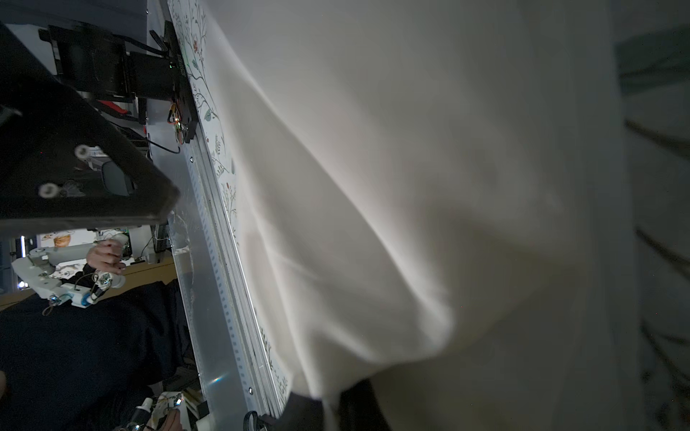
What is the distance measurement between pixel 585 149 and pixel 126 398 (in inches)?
49.75

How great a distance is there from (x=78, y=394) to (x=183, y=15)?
107.3cm

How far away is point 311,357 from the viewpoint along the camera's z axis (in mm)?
84

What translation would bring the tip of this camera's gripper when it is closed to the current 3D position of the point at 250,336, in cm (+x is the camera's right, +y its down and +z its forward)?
(-12.1, 11.6, 25.0)

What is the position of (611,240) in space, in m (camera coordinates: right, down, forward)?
(0.084, 0.008, 0.073)

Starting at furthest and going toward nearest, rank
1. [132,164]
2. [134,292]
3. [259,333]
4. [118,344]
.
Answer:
[134,292]
[118,344]
[259,333]
[132,164]

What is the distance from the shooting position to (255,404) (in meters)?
0.36

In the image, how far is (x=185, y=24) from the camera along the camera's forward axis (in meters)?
0.36

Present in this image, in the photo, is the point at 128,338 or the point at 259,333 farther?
the point at 128,338

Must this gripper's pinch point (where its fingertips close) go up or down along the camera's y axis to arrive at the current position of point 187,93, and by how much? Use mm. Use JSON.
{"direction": "up", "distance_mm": 229}

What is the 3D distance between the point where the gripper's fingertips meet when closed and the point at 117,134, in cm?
14.5

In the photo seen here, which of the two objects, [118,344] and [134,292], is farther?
[134,292]

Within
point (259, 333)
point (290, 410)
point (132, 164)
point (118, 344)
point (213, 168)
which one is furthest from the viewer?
point (118, 344)

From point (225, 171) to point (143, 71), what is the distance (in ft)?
0.76

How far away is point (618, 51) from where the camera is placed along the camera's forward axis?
6.6 cm

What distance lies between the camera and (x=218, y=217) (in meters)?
0.37

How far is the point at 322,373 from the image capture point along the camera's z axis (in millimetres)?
77

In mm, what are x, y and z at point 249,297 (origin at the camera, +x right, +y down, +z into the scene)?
(-114, 107, 321)

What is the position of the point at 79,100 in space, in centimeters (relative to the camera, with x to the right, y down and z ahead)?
(-12.6, -5.1, 11.9)

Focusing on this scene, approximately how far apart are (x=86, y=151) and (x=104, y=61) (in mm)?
342

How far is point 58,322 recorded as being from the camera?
0.80 meters

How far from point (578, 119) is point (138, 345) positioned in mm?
1188

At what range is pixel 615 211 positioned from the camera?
0.234 feet

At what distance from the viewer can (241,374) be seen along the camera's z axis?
0.39 m

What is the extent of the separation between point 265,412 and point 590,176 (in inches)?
16.35

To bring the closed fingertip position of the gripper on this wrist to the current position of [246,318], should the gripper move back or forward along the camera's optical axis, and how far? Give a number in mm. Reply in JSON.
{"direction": "forward", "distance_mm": 252}

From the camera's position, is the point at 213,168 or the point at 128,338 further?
the point at 128,338
